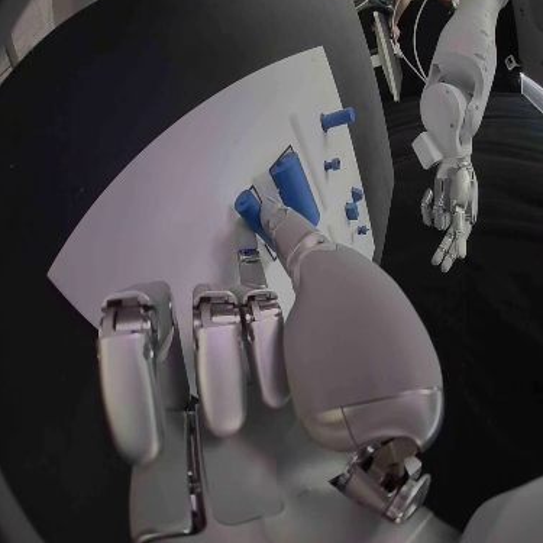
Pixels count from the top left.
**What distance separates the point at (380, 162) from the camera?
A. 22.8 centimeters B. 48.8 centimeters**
B

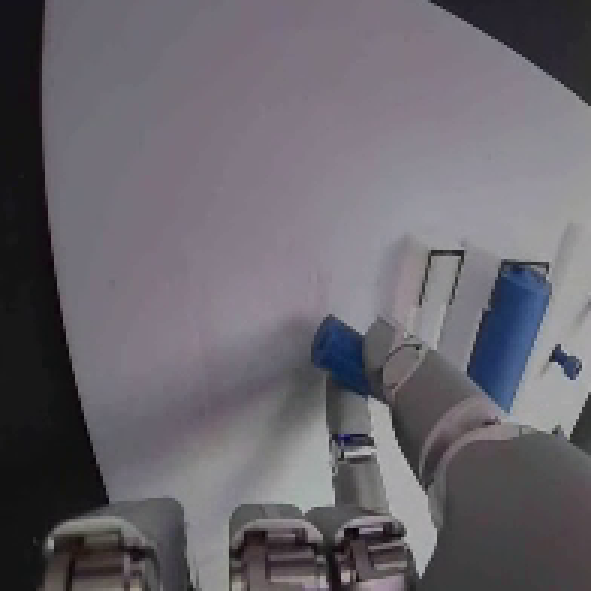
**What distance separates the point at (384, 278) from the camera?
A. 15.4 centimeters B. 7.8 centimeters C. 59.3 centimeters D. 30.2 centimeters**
A

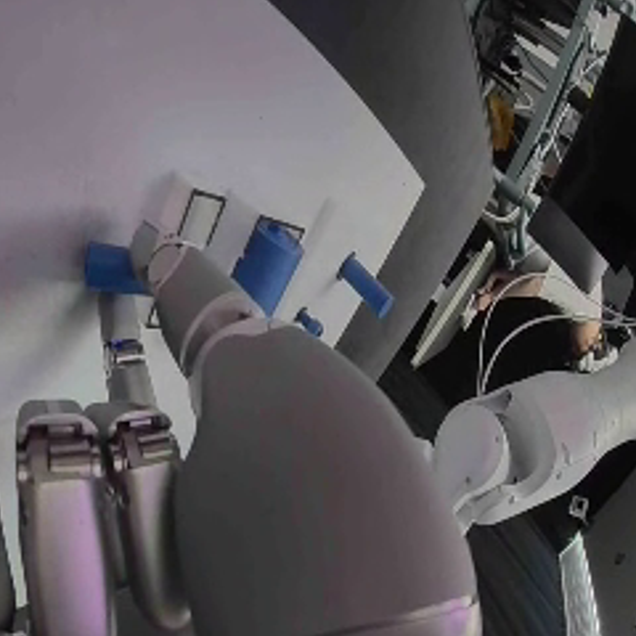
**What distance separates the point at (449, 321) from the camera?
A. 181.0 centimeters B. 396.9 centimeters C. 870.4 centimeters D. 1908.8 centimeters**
A

